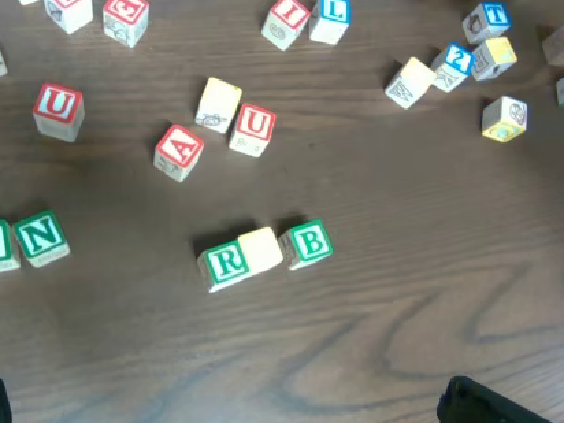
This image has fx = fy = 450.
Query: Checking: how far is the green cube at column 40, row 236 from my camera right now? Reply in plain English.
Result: Estimated at 316 mm.
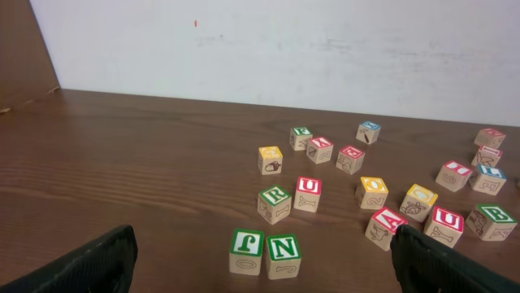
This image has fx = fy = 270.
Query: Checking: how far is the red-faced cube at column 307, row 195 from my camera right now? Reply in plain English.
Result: Estimated at 325 mm.
